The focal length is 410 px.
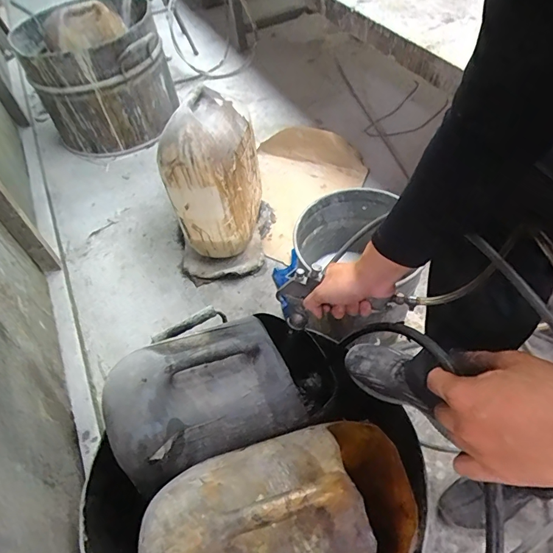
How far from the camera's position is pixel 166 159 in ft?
3.382

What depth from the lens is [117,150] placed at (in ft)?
6.105

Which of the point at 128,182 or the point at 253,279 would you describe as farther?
the point at 128,182

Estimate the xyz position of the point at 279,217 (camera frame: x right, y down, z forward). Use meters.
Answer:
(0.010, -0.216, 1.487)

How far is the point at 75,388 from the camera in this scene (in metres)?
1.084

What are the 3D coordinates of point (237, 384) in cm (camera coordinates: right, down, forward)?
(-5.6, 15.8, 59.3)

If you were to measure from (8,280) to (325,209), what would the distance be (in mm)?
790

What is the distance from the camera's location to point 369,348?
0.774 m

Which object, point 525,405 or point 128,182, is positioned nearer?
point 525,405

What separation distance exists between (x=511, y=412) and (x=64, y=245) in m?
1.537

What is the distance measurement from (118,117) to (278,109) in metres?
0.793

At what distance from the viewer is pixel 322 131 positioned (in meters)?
1.739

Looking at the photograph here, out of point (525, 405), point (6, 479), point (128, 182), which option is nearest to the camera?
point (525, 405)

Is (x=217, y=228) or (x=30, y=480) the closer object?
(x=30, y=480)

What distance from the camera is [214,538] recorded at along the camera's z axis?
16.44 inches

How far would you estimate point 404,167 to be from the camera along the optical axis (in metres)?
1.615

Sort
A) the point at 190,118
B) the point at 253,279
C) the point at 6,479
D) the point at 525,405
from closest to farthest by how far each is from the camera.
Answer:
the point at 525,405
the point at 6,479
the point at 190,118
the point at 253,279

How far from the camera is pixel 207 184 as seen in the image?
105.4cm

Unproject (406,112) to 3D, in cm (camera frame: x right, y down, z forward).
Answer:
(56.3, -71.1, 175.6)

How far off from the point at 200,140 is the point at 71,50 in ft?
2.956

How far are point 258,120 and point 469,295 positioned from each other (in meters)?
1.634

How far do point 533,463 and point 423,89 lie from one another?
6.042 feet

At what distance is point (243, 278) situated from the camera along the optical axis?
1.300 metres
